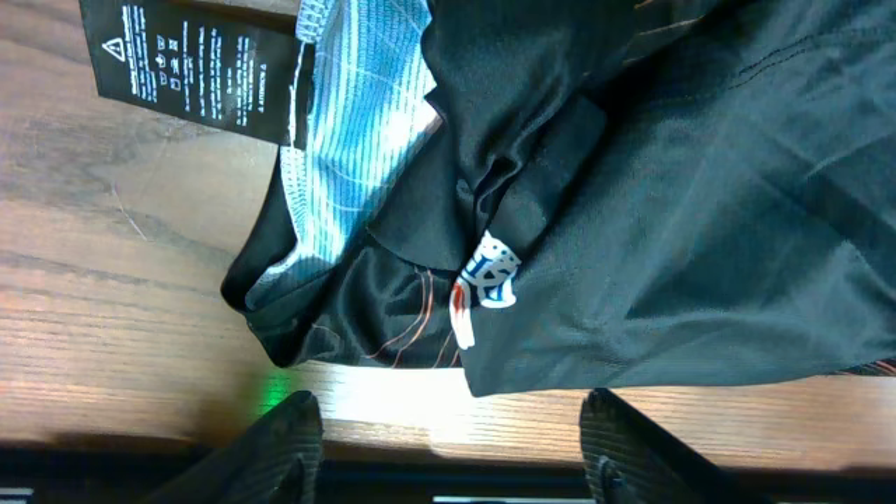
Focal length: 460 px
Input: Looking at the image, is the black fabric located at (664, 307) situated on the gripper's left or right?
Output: Right
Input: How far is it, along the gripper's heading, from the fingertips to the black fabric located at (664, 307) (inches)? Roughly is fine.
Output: 2 in
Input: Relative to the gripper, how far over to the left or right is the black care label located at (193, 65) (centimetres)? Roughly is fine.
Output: 7 cm to the left
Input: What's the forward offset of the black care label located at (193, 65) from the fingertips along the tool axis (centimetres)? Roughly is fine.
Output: 6 cm
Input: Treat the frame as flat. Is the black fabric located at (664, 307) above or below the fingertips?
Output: Above
